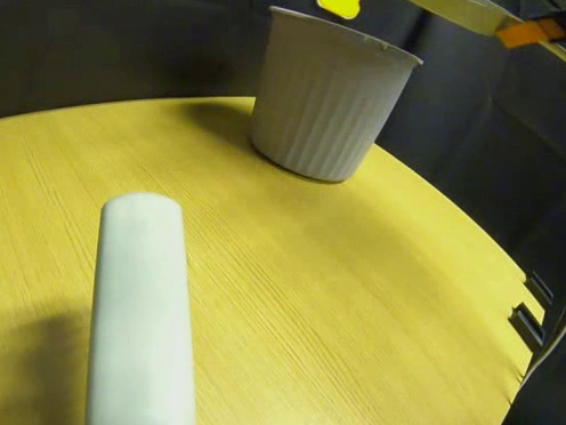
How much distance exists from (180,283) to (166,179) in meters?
0.29

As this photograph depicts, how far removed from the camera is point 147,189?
374 millimetres

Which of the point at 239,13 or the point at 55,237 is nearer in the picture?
the point at 55,237

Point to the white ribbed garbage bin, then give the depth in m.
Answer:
[325, 106], 0.450 m

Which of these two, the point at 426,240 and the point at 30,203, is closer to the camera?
the point at 30,203

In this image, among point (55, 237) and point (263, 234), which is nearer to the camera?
point (55, 237)

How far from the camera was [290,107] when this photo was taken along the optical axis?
1.539 feet

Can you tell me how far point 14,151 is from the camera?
347mm

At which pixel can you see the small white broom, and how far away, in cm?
(139, 341), 10.3 cm

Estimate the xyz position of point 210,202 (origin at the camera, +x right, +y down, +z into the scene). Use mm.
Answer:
(-78, -12, 394)

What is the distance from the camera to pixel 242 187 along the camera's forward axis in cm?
44.0

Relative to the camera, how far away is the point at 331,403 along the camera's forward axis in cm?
25.2

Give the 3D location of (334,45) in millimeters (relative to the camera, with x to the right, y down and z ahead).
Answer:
(80, -218, 387)

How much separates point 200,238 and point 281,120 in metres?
0.24

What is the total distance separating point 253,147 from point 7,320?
42.7 centimetres

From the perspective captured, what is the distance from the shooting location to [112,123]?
46.5 cm

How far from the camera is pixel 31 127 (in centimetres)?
39.9

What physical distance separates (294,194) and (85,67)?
1.132ft

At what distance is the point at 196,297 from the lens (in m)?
0.28
